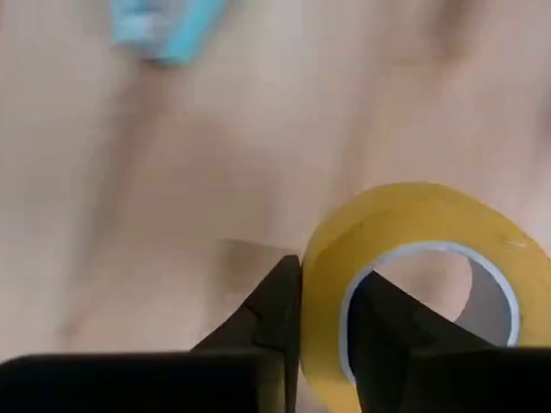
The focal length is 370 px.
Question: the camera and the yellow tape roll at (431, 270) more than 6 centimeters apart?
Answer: yes

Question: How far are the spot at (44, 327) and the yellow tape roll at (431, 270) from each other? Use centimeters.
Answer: approximately 15.0 centimeters

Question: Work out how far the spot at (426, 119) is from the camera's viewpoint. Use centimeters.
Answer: approximately 14.4 centimeters

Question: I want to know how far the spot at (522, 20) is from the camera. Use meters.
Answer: approximately 0.144 meters

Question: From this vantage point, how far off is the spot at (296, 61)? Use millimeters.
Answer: approximately 138 millimeters

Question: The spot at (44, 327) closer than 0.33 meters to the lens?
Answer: yes

